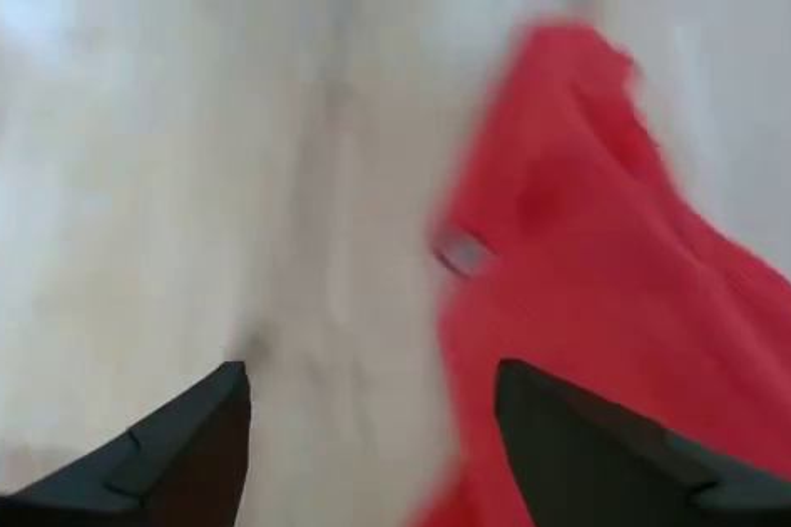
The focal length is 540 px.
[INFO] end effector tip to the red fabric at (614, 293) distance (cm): 12.1
